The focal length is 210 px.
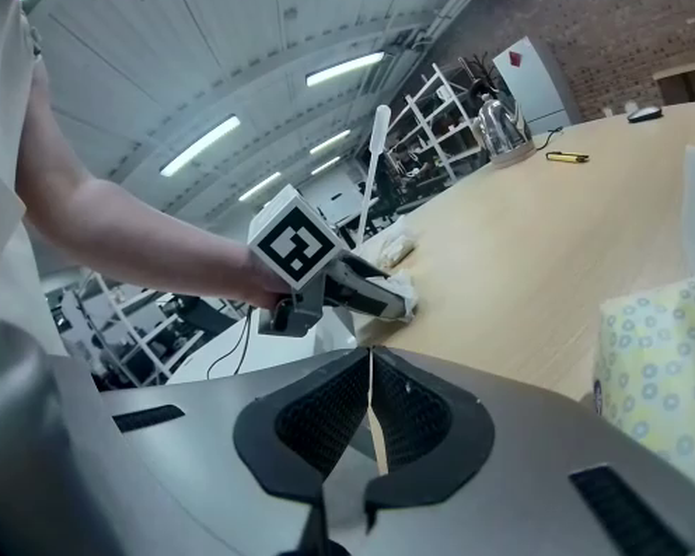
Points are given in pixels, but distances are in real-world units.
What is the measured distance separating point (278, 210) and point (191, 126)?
10.180ft

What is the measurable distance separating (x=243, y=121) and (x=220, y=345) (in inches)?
136.64

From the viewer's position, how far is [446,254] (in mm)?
327

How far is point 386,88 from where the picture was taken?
3.465 meters

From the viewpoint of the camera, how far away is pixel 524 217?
0.251 m

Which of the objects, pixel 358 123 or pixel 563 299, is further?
pixel 358 123

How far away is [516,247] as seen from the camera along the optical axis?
221mm

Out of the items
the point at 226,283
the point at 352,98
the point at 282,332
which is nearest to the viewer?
the point at 226,283

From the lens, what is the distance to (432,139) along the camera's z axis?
3078 millimetres

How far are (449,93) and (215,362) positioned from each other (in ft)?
12.648

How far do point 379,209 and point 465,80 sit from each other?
8.504ft

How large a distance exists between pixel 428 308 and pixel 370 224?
254.5cm

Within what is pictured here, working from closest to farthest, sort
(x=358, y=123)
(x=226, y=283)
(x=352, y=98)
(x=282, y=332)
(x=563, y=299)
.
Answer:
1. (x=563, y=299)
2. (x=226, y=283)
3. (x=282, y=332)
4. (x=352, y=98)
5. (x=358, y=123)

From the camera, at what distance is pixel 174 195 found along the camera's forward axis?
3305 mm

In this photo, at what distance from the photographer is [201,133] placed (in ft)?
7.013

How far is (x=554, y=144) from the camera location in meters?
0.381

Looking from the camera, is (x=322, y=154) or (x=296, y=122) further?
(x=322, y=154)

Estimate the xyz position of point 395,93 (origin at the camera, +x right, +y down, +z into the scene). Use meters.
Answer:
(1.073, -4.372, 3.802)

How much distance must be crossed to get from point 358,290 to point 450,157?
4189 millimetres

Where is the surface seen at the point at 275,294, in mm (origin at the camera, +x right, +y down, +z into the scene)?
(-77, 19, 226)

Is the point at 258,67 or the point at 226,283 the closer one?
the point at 226,283

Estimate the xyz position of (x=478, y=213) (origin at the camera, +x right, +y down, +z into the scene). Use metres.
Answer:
(0.267, -0.127, 0.370)

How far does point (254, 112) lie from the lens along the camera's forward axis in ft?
8.424
